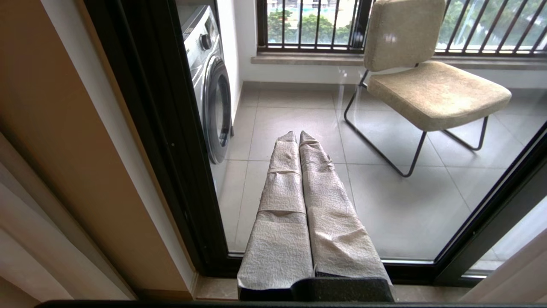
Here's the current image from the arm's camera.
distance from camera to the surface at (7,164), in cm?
49.5
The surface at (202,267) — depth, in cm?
102.0
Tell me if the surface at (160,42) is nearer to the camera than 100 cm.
yes
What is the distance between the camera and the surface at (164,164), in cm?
66.5
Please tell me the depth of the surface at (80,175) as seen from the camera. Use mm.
572
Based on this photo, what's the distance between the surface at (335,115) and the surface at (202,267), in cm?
121.6
